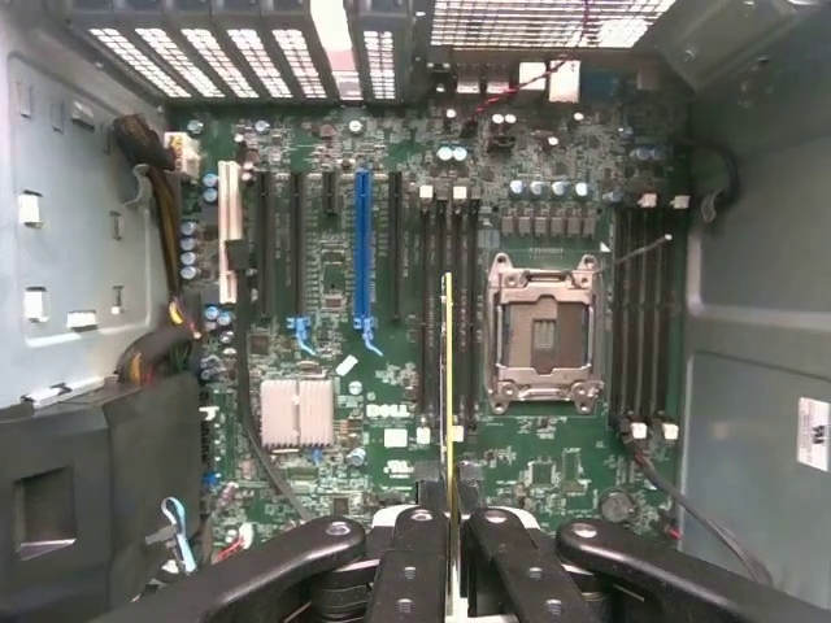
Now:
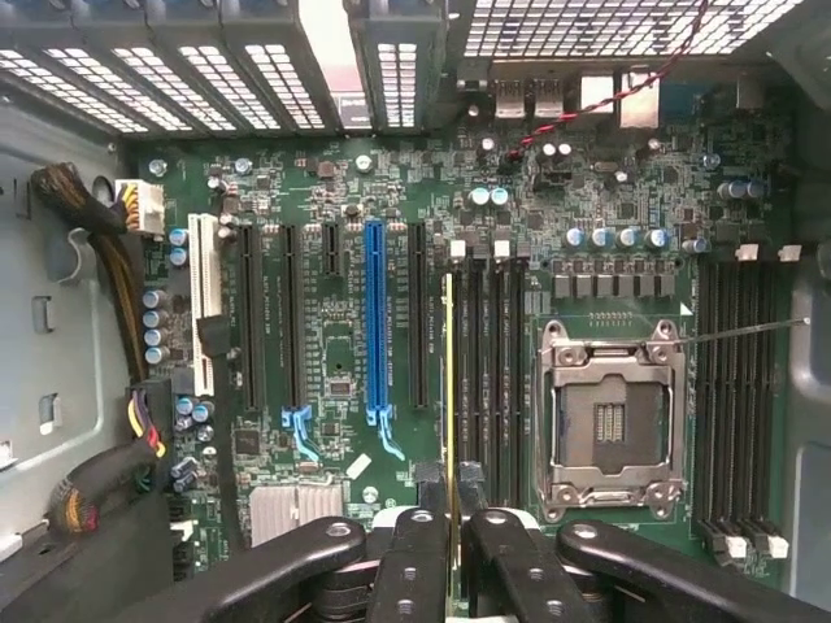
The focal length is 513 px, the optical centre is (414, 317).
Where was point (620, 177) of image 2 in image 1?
[551, 141]
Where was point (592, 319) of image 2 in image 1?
[531, 253]
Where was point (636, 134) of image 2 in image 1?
[565, 108]
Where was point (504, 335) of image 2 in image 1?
[462, 263]
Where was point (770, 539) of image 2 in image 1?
[665, 425]
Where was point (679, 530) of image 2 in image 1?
[599, 423]
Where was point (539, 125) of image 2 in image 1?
[489, 98]
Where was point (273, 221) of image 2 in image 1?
[284, 170]
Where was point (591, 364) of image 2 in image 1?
[529, 286]
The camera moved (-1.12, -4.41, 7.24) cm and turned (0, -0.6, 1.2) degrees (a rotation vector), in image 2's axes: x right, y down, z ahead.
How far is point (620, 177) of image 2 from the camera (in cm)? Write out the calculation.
Match in image 1: (551, 141)
Lens distortion: small
With the camera's turn undone = (551, 141) rotated by (0, 0.6, -1.2) degrees = (553, 138)
Disparity in x = 553 − 620 = -67 px
Pixels from centre = 553 − 414 = 139 px
Depth = (focal length × move right − pixels from centre × move ahead) ÷ disparity = (513 × (-1.12) − 139 × 7.24) ÷ (-67) = (-574.56 − 1006.36) ÷ (-67) = -1580.92 ÷ (-67) = 23.6 cm
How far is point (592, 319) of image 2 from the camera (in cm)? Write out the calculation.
Match in image 1: (531, 253)
Lens distortion: small
With the camera's turn undone = (531, 253) rotated by (0, 0.6, -1.2) degrees = (535, 250)
Disparity in y = 250 − 319 = -69 px
Pixels from centre = 250 − 317 = -67 px
Depth = (focal length × move down − pixels from centre × move ahead) ÷ disparity = (513 × (-4.41) − (-67) × 7.24) ÷ (-69) = (-2262.33 − (-485.08)) ÷ (-69) = -1777.25 ÷ (-69) = 25.8 cm
